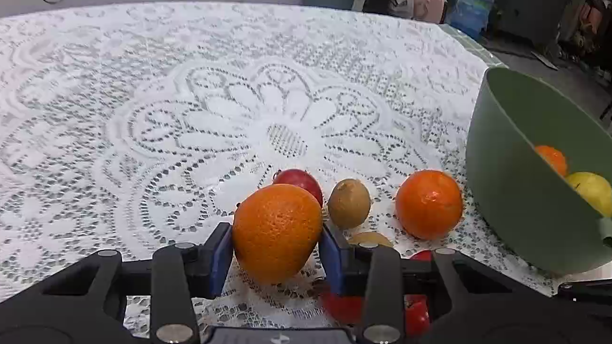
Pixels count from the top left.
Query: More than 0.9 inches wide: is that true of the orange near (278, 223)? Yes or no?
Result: Yes.
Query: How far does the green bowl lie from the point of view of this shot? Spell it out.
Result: Seven inches.
